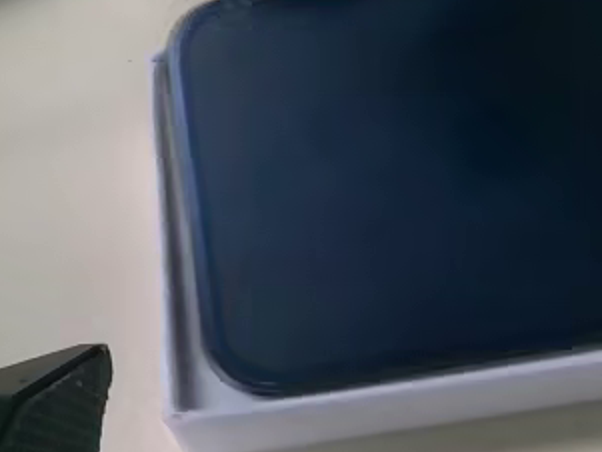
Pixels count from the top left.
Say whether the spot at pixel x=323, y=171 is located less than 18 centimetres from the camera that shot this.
yep
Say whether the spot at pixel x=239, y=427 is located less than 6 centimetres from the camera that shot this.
nope
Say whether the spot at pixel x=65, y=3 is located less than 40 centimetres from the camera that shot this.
yep
